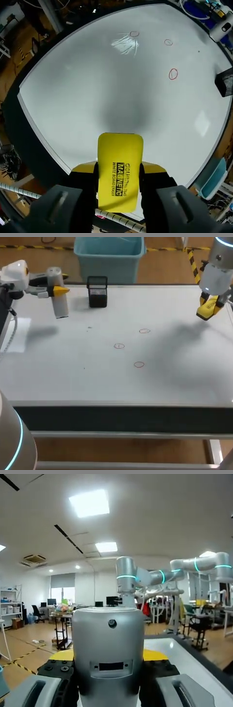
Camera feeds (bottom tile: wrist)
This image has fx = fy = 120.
The depth gap between the spot at 161,627 and the farther spot at 88,597 is 1.28 m.
The depth gap between the spot at 99,534 and the farther spot at 25,623 is 0.98 m.
The depth gap between the spot at 33,552 and the farther spot at 38,582 is 1.84 m.
Relative to the camera, the spot at 53,630 sits at a depth of 3.27 m.
The actual distance between the spot at 99,534 and the spot at 53,630 is close to 3.28 m.
